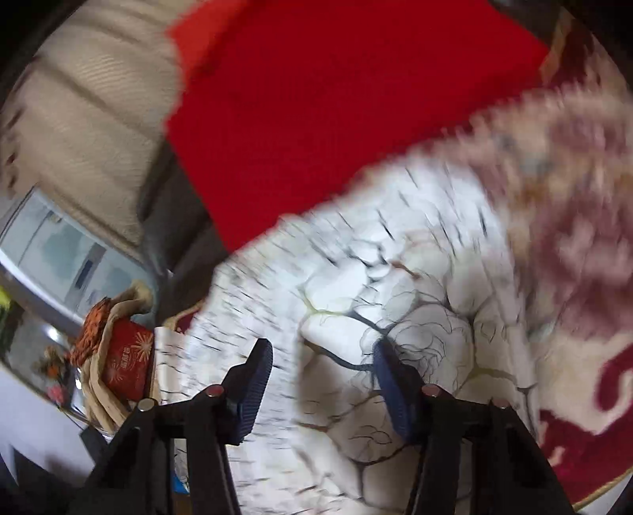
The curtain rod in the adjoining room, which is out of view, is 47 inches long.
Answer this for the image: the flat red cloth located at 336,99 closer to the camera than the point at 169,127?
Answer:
yes
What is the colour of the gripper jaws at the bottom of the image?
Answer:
The gripper jaws are black.
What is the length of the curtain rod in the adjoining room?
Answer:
The curtain rod in the adjoining room is 47 inches long.
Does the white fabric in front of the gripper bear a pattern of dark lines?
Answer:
Yes, the white fabric bears a pattern of dark lines.
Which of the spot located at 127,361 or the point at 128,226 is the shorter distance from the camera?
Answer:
the spot located at 127,361
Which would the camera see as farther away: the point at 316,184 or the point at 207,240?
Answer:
the point at 207,240
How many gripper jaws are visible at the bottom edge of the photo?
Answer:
Two jaws.
